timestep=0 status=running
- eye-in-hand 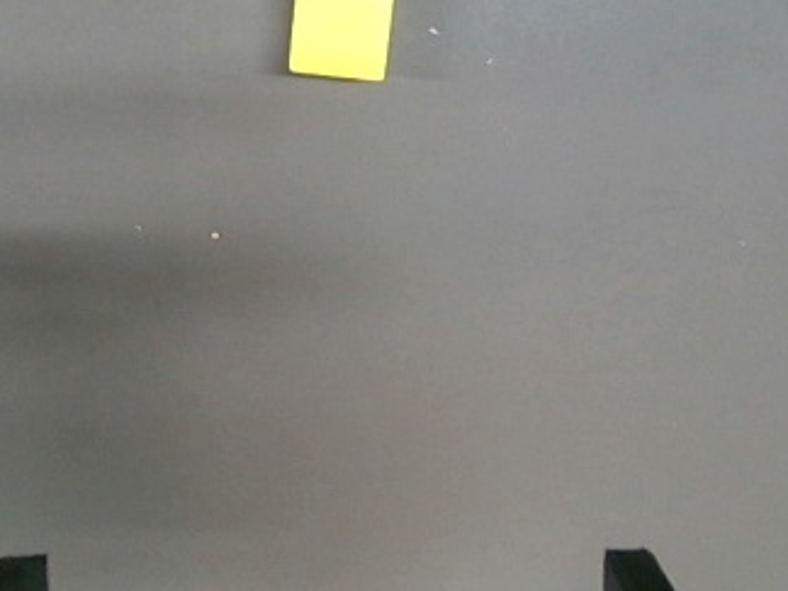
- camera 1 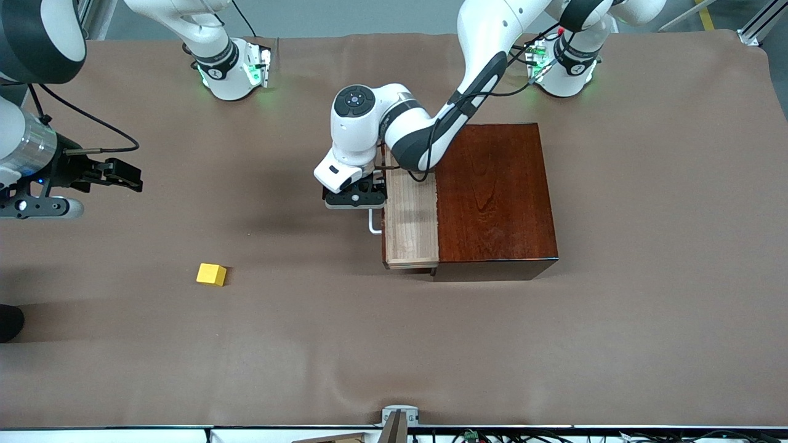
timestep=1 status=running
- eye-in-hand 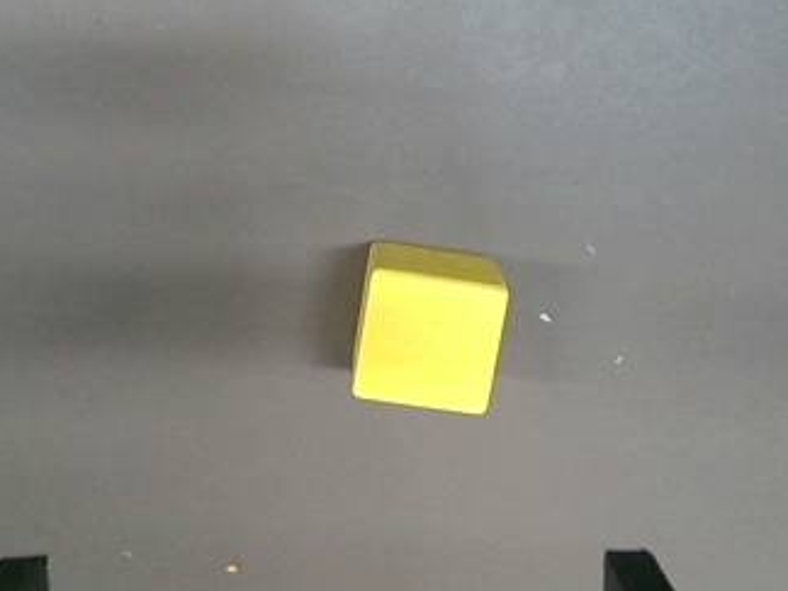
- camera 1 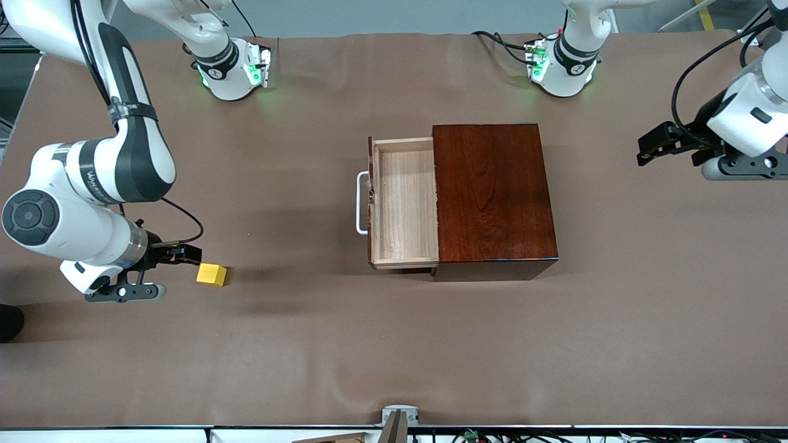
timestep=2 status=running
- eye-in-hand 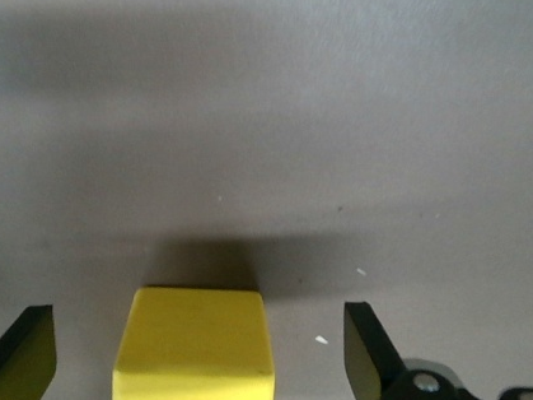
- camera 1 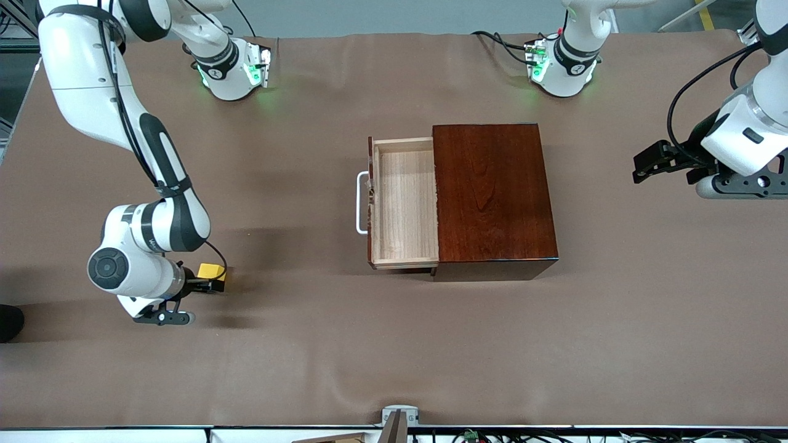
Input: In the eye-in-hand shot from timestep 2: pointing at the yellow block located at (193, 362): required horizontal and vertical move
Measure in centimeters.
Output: Left 0.1 centimetres and down 1.0 centimetres.
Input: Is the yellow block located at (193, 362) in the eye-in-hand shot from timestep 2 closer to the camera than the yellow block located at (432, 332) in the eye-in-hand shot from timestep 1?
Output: Yes.
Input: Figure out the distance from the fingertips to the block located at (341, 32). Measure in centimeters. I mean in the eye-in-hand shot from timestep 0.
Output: About 35.2 centimetres.
